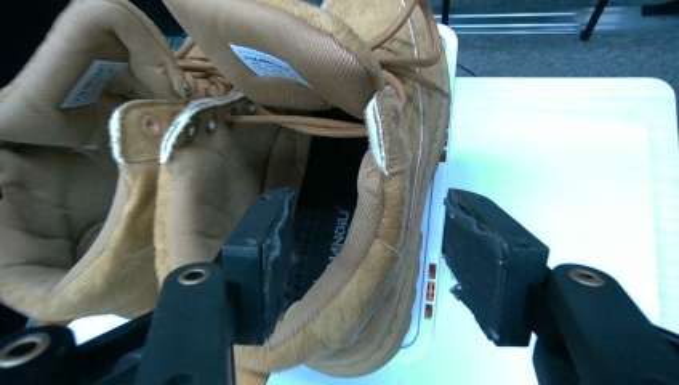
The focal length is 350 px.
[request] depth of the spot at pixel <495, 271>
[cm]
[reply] 7.2 centimetres
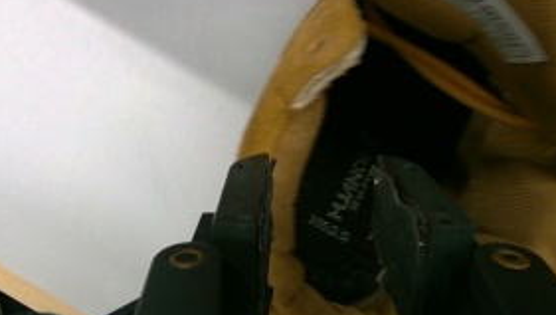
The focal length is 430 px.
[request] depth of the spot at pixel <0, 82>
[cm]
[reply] 26.1 centimetres
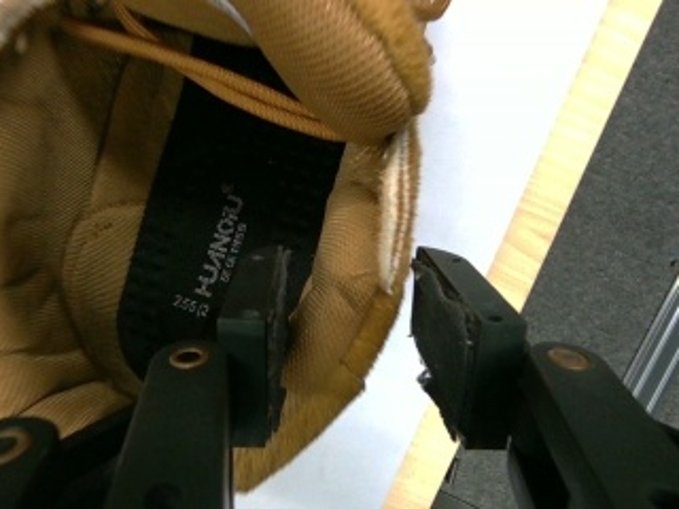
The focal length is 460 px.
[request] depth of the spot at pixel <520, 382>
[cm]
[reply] 7.6 centimetres
